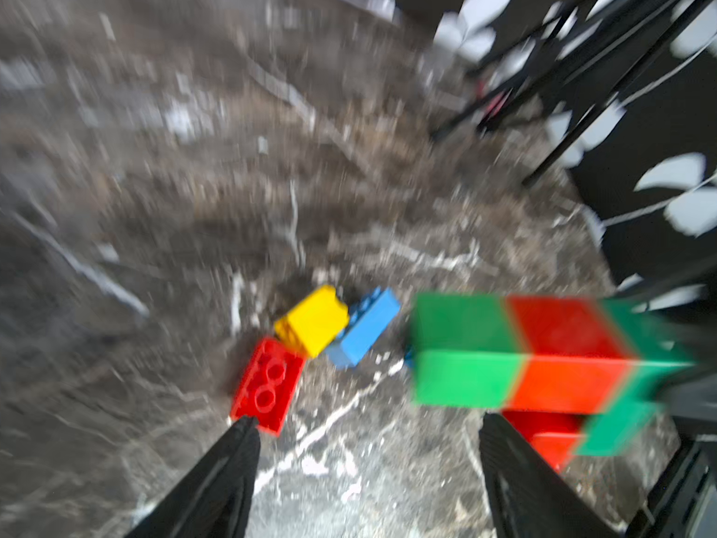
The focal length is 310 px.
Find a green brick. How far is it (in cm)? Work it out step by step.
Pixel: (470, 358)
Edge pixels: (413, 349), (521, 352)
Size in the image = √((521 − 413)² + (352 − 349)²) = 108 px
Actual size ≈ 3.9 cm
Depth = focal length × actual size / size in the image = 310 × 3.9 / 108 = 11.2 cm
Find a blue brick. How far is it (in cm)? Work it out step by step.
Pixel: (377, 308)
Edge pixels: (333, 363), (390, 290)
Size in the image = √((390 − 333)² + (363 − 290)²) = 93 px
Actual size ≈ 7.1 cm
Depth = focal length × actual size / size in the image = 310 × 7.1 / 93 = 23.7 cm
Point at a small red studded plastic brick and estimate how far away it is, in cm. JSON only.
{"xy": [268, 383], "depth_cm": 20.5}
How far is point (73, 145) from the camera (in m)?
0.206
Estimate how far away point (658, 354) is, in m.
0.114
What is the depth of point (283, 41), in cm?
34.2
